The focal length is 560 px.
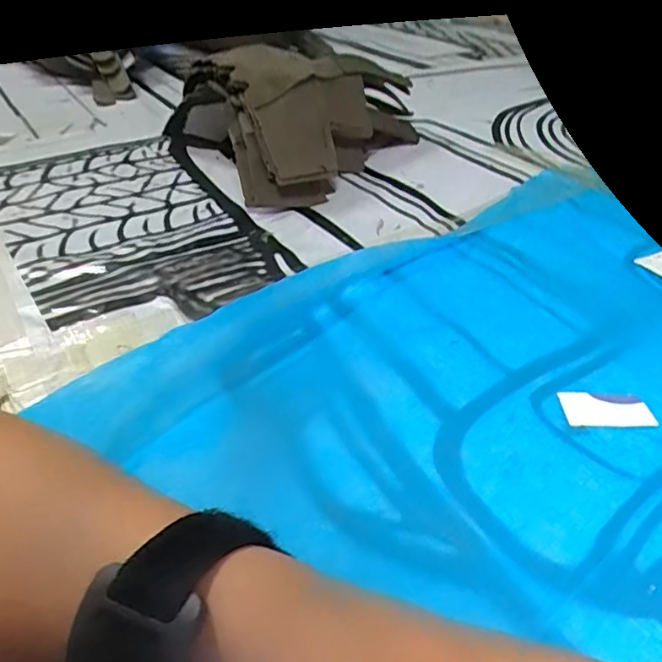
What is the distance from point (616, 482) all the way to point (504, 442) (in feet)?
0.169

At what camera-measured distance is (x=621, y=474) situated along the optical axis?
259mm

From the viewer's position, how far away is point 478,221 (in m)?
0.452

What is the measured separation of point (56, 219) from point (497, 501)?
18.80 inches

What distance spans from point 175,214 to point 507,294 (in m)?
0.294

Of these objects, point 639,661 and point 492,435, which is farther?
point 492,435

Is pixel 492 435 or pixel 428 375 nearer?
pixel 492 435

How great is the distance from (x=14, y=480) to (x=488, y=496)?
188 mm

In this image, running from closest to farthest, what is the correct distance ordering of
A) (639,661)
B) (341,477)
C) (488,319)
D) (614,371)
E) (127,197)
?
(639,661) < (341,477) < (614,371) < (488,319) < (127,197)

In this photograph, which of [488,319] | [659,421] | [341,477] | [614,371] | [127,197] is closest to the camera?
[341,477]

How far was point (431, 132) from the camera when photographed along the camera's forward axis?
62.1 centimetres

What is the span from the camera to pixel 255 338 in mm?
318

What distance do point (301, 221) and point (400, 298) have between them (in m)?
0.130

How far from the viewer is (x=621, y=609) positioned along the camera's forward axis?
20.9 cm

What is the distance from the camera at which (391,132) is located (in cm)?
61.2

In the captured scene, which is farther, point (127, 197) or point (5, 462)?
point (127, 197)

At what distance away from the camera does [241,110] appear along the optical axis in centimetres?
46.4

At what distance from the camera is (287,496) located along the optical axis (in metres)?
0.243

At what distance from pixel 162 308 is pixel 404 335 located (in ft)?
0.511

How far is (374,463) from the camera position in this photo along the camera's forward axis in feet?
0.850

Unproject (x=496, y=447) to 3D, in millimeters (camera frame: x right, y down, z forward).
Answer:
(79, 56, 268)

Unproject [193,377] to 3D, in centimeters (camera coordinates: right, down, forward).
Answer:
(-7.2, 2.4, 29.2)

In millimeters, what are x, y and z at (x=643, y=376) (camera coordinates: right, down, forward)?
(173, 25, 311)
